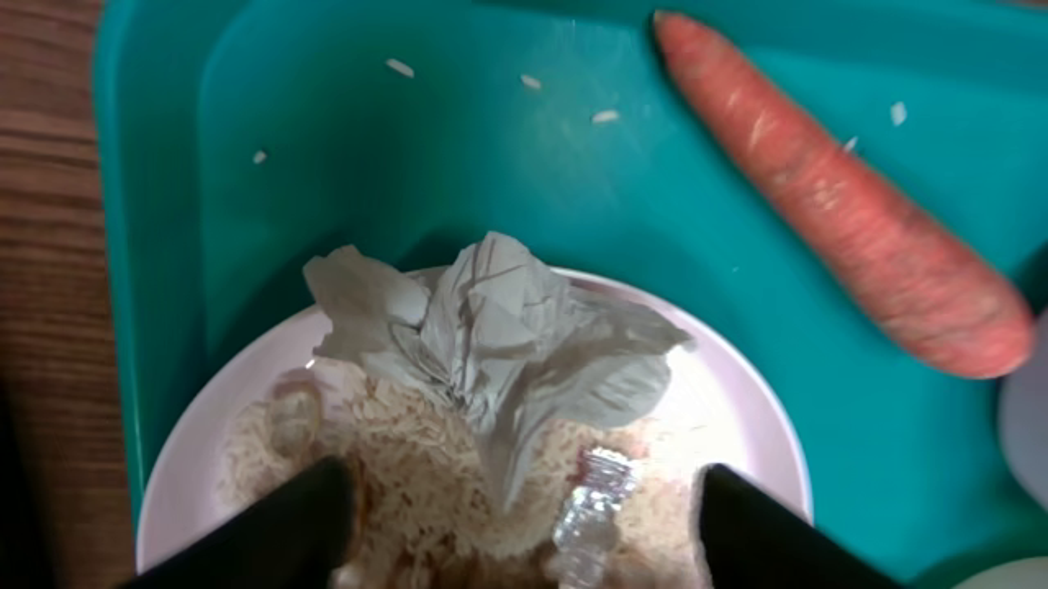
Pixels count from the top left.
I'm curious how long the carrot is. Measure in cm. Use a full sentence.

The physical length of the carrot comes to roughly 11.8 centimetres.

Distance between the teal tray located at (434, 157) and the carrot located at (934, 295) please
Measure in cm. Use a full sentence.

From the teal tray located at (434, 157) to the carrot located at (934, 295) it is 13.0 centimetres.

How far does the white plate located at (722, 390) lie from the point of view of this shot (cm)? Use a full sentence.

The estimated depth of the white plate located at (722, 390) from the camera is 14.9 centimetres.

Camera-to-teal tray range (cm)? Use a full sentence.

The teal tray sits 13.4 centimetres from the camera.

